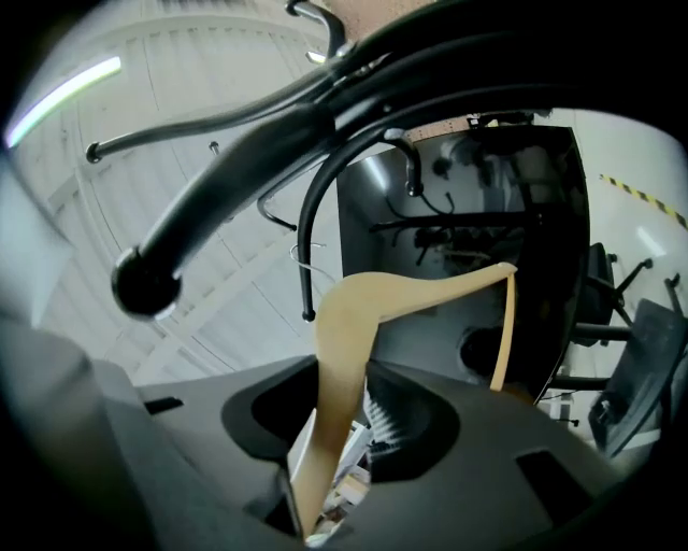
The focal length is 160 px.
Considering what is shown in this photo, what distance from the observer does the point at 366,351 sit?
10.6 cm

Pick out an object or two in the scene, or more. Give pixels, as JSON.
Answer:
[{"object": "hanger", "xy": [349, 322]}]

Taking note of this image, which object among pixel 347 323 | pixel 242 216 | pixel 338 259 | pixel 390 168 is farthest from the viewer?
pixel 338 259

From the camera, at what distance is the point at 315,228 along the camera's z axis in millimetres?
1872

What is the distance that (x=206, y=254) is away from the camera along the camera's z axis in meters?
1.161

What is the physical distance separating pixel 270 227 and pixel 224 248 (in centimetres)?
51.8

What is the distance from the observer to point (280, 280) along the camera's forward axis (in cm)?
171.9

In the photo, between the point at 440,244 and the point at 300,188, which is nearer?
the point at 440,244

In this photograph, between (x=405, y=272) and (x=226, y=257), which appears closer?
(x=405, y=272)

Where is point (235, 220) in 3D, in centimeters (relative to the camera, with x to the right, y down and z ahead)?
(-99.4, -49.5, 132.3)

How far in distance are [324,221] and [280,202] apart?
1.841 feet

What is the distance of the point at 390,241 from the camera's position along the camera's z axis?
411mm

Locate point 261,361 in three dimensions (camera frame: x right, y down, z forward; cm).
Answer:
(-90.1, 98.6, 158.1)

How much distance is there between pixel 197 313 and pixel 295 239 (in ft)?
3.798

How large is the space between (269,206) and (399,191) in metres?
1.583

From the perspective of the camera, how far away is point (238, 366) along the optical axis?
54.25 inches

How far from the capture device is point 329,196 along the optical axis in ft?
7.131

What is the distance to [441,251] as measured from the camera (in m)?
0.321
